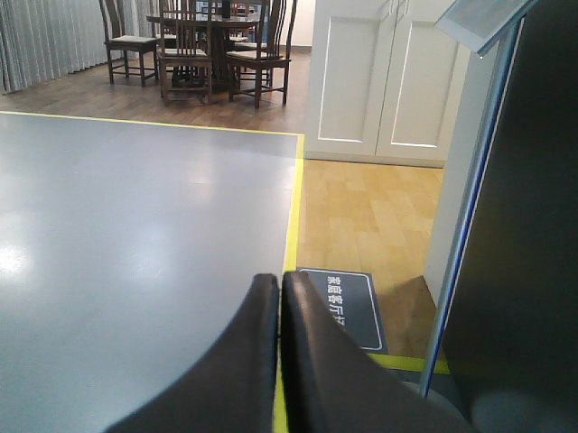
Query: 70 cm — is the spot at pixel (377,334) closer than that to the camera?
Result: no
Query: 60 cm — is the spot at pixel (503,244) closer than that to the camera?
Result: no
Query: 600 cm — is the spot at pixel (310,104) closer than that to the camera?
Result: yes
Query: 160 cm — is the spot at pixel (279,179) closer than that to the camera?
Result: no
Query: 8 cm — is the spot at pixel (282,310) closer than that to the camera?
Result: no
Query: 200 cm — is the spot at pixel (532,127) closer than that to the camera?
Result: yes
